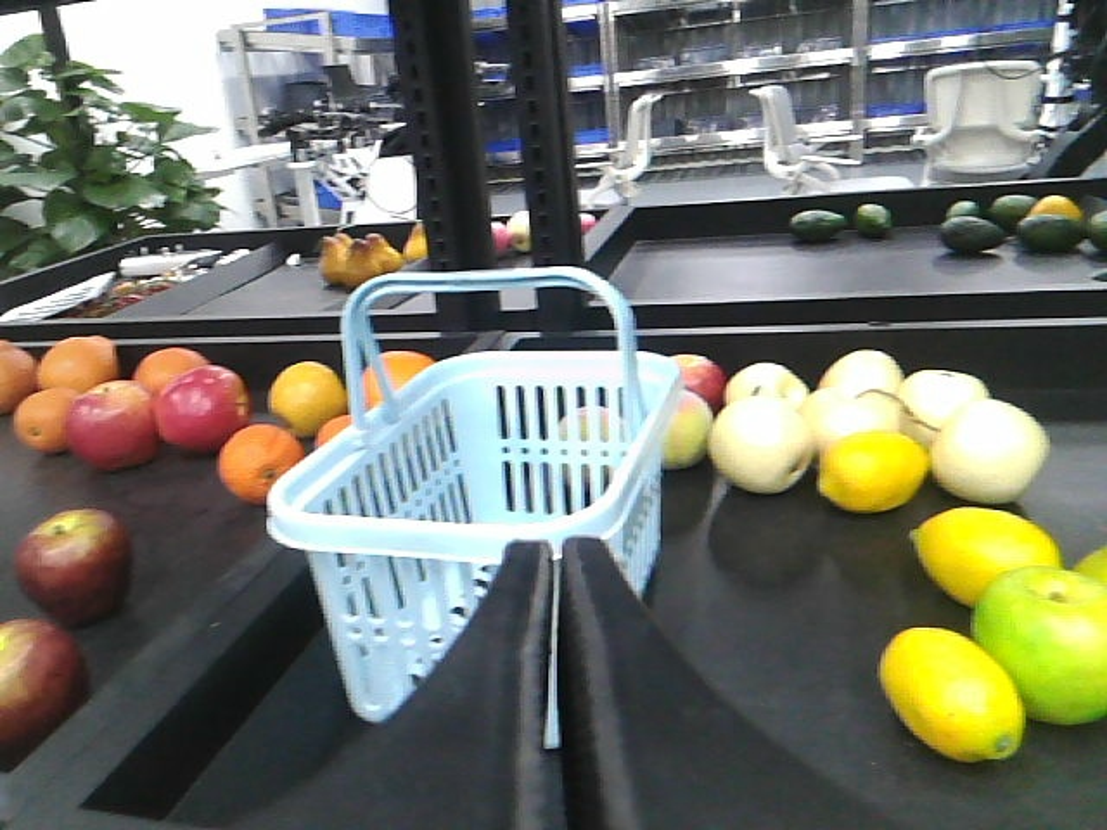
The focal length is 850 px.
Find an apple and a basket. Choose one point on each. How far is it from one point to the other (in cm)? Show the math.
Apple: at (1040, 618), depth: about 44.7 cm
Basket: at (502, 448), depth: about 68.8 cm
Difference across the image: about 30.0 cm
Depth difference = 68.8 - 44.7 = 24.1 cm
Distance = sqrt(difference across the image^2 + depth difference^2) = sqrt(30.0^2 + 24.1^2) = 38.5 cm
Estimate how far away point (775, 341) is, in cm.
92.4
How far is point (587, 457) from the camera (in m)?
0.663
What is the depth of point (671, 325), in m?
1.058
